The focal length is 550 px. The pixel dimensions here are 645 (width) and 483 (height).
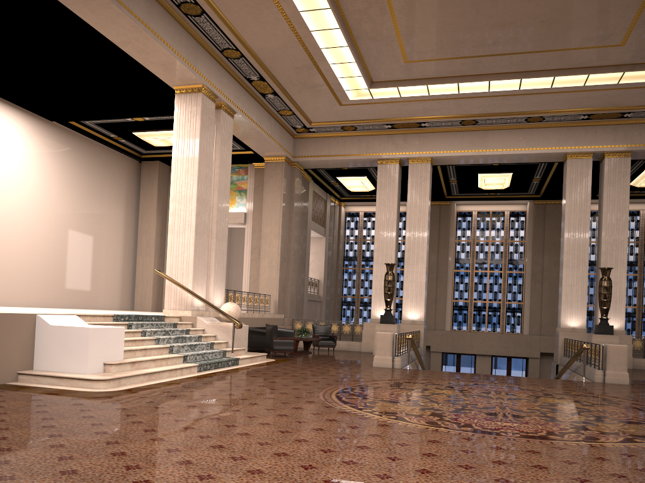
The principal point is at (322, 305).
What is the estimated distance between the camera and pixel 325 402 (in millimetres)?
7275

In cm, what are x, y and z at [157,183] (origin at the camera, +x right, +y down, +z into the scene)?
(-585, -433, 1971)

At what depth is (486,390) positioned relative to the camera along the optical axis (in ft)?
30.6

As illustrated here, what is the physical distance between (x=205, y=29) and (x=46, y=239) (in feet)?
25.7

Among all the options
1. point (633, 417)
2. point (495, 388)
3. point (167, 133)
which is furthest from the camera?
point (167, 133)

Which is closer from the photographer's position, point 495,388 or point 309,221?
point 495,388

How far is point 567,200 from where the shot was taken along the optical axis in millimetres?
16710

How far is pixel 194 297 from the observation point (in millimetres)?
12947

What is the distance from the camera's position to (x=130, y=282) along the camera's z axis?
19906mm

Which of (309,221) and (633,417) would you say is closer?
(633,417)

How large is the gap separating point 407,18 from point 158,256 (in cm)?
1209

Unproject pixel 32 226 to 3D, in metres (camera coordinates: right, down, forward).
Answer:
(-8.08, -2.20, 15.46)

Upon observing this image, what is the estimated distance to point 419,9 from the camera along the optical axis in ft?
36.9

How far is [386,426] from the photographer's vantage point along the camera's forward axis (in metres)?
5.86

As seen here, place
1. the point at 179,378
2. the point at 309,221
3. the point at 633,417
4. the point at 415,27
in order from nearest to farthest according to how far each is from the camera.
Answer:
the point at 633,417
the point at 179,378
the point at 415,27
the point at 309,221

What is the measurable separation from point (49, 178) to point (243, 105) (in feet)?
20.0

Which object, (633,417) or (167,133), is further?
(167,133)

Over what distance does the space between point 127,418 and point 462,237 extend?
21.1 metres

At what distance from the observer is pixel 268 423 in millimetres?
5704

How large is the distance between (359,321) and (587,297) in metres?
9.81

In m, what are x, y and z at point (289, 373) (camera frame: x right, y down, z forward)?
(-0.63, 1.30, 10.57)

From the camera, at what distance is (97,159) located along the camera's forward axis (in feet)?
58.9

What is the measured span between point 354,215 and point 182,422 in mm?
21355
